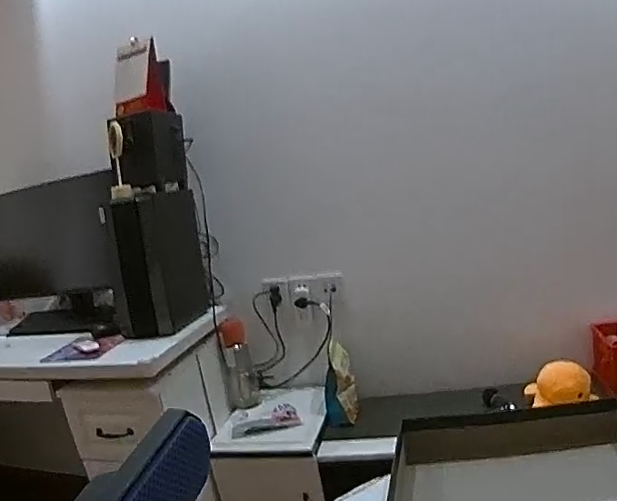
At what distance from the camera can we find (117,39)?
5.647ft

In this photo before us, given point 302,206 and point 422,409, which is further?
point 302,206

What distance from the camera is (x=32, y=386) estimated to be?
1294mm

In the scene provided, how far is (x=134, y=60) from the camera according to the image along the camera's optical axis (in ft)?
4.769

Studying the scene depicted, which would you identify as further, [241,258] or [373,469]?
[241,258]

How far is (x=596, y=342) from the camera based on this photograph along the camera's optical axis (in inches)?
57.18

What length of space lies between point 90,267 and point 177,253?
33.8 centimetres

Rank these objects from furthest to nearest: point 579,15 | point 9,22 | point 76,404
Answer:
1. point 9,22
2. point 579,15
3. point 76,404

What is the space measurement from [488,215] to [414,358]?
0.480m

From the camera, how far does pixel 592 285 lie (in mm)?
1501

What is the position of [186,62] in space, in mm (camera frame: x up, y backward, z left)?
(580, -1676, 403)

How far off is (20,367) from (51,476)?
1069mm

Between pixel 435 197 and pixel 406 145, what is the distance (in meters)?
0.171

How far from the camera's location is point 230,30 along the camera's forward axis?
163.4 cm

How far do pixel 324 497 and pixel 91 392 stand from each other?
0.637m

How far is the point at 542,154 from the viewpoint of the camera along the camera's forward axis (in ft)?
4.879

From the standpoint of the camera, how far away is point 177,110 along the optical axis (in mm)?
1698

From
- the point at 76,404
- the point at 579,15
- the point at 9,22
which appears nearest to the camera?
the point at 76,404

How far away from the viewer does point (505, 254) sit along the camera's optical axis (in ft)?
5.066

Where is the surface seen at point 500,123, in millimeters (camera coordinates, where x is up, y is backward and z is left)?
(367, -1502, -536)

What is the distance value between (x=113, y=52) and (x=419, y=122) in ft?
3.432

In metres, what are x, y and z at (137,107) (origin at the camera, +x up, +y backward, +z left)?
(0.377, -1.444, 0.476)

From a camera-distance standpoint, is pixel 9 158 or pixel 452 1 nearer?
pixel 452 1
